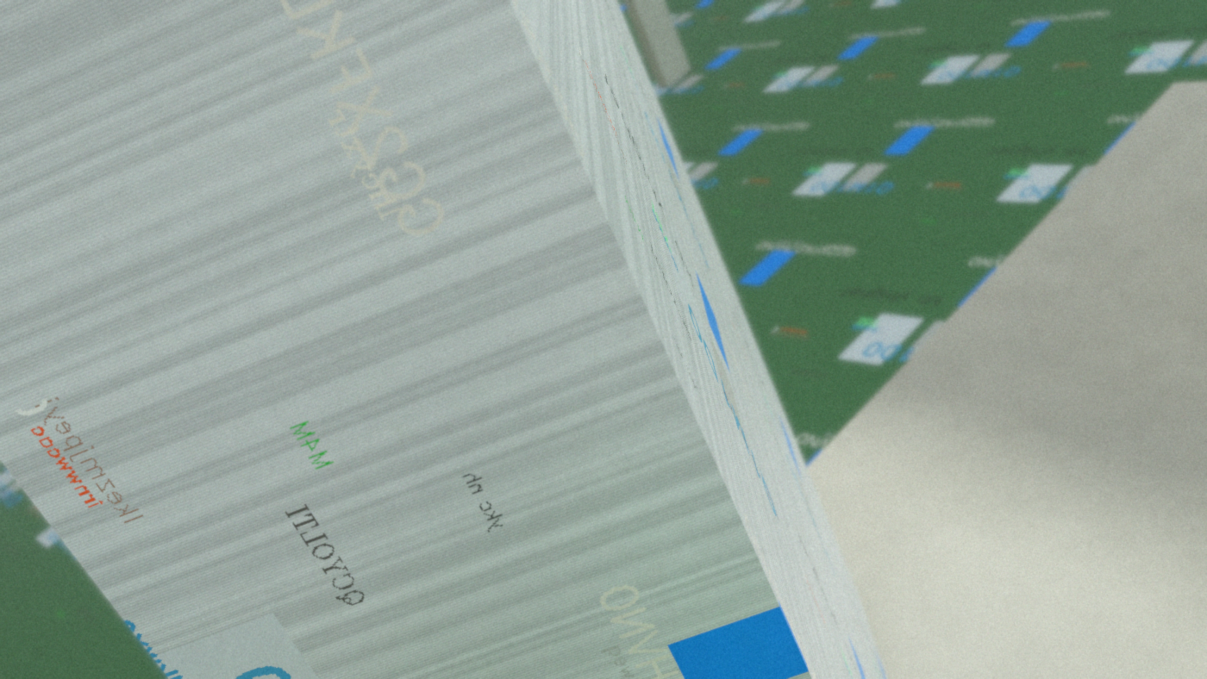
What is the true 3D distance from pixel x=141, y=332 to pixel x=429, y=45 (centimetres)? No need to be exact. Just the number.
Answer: 3
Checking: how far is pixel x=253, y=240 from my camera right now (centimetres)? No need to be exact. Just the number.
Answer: 10
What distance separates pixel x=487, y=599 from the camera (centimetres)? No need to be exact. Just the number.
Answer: 12
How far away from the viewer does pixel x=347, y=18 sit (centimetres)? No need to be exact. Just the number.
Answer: 9
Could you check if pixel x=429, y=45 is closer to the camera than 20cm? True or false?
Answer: true
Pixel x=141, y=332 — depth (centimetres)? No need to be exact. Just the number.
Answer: 10
